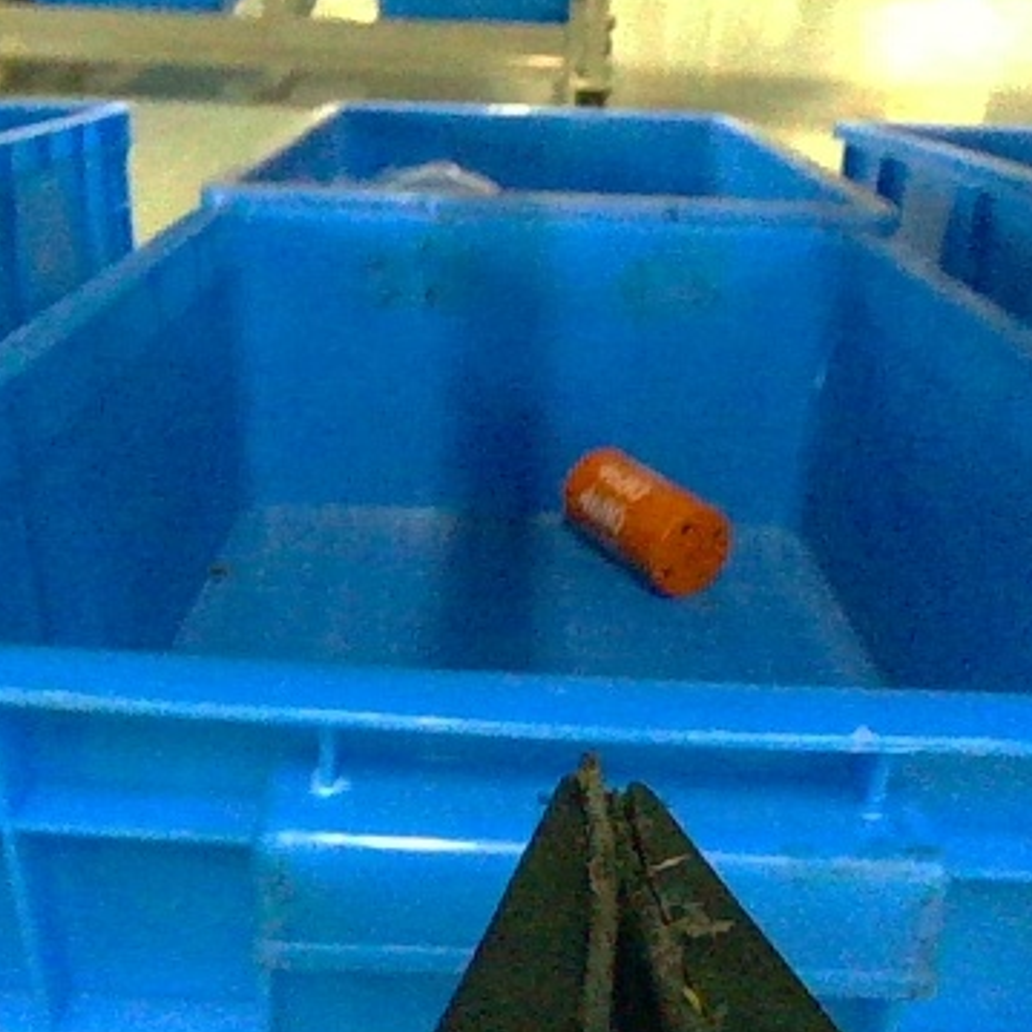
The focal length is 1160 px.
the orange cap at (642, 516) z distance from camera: 53.1 centimeters
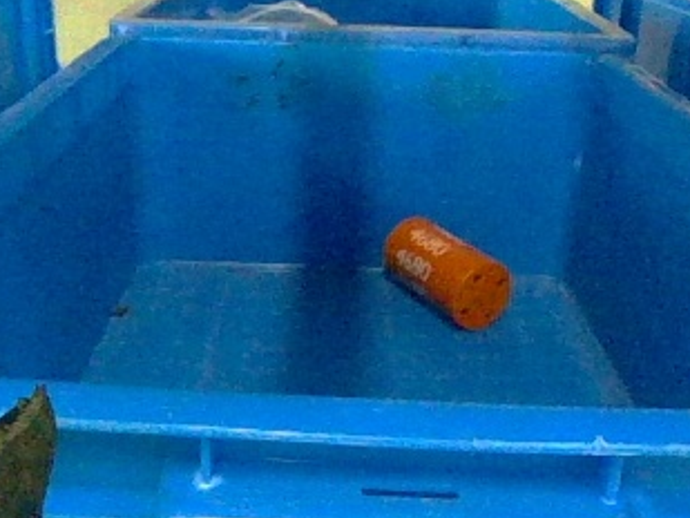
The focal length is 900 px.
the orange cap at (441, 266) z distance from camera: 54.3 centimeters
